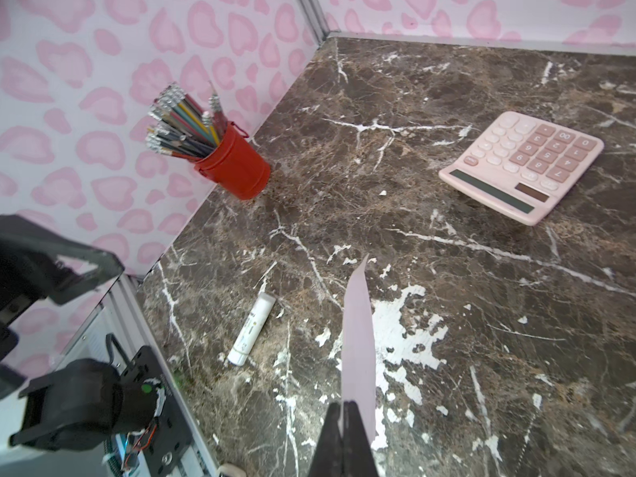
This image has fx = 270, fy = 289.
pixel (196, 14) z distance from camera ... 21.5 in
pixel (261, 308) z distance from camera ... 15.8 in
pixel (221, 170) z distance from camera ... 18.9 in
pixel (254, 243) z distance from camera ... 19.4 in
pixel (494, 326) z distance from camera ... 10.6 in
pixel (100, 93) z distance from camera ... 20.1 in
